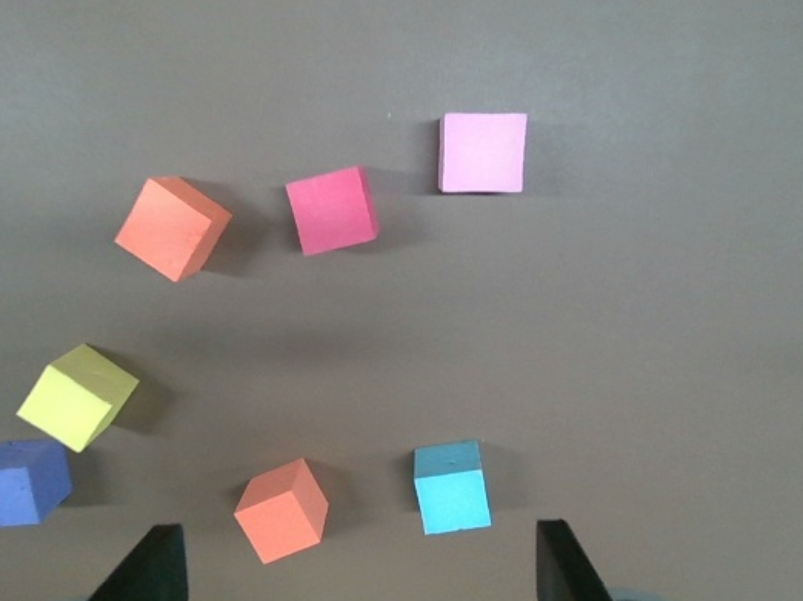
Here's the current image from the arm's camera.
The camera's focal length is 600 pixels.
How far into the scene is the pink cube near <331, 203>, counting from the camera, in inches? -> ~18.5 inches
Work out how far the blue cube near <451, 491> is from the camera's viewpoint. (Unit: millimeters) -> ~530 millimeters
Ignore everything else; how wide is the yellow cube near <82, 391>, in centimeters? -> ~7.0 centimeters
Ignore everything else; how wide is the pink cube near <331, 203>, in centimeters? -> ~6.2 centimeters
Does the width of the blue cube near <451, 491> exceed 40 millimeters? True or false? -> True
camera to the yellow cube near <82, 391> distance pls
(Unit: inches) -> ~20.2 inches
